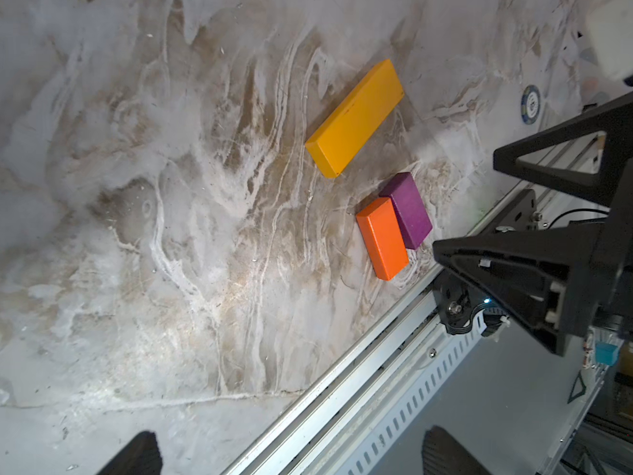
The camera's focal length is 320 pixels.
Comparing the blue block at (606, 351) and the short purple block at (401, 191), the smaller distance from the camera belongs to the short purple block.
As far as I can tell, the long orange block at (376, 218) is 260 millimetres from the camera.
The breadth of the yellow block at (337, 140) is about 33 millimetres.
The distance from the camera to the yellow block at (337, 140) comes out to 227 millimetres.
